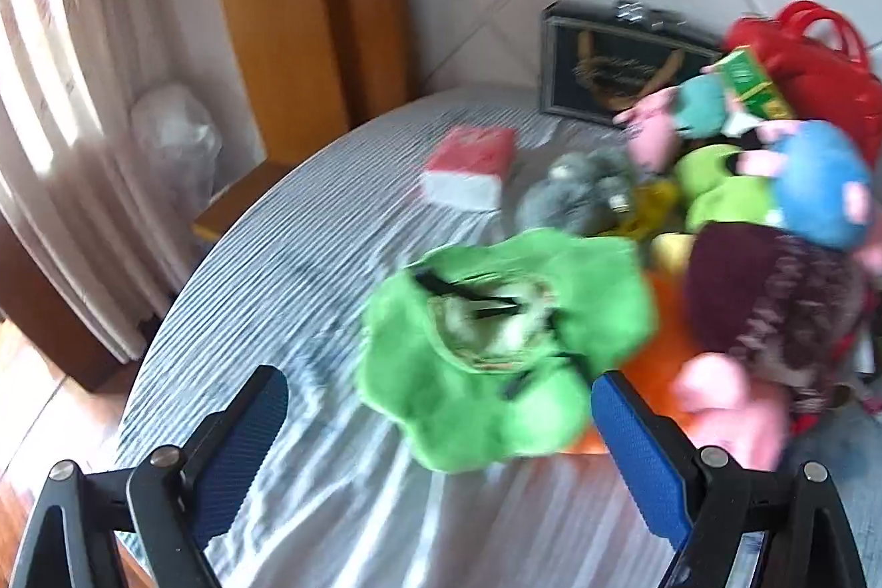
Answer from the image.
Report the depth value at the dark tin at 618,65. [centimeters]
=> ~50.1 centimeters
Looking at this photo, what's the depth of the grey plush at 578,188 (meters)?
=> ~0.370 meters
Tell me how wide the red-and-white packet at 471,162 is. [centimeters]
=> ~9.3 centimeters
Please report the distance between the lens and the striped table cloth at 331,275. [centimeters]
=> ~40.5 centimeters
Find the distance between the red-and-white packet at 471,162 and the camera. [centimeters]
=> ~43.6 centimeters
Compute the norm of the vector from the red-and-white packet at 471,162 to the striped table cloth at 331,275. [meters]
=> ~0.191 meters
